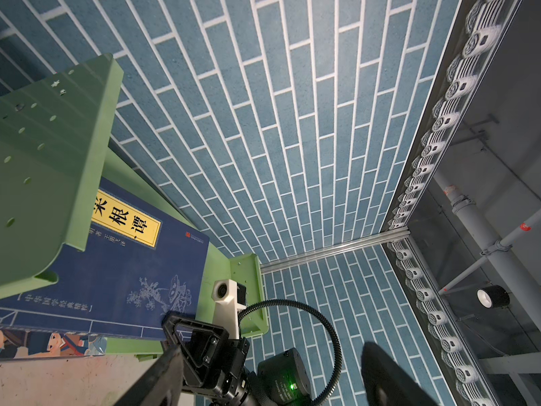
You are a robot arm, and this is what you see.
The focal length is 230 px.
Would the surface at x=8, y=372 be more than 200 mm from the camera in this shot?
Yes

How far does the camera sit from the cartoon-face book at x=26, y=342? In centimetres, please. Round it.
25 cm

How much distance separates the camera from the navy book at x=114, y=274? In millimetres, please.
209 mm

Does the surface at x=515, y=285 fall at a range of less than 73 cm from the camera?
No

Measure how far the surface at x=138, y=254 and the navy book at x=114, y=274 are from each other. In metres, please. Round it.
0.03 m

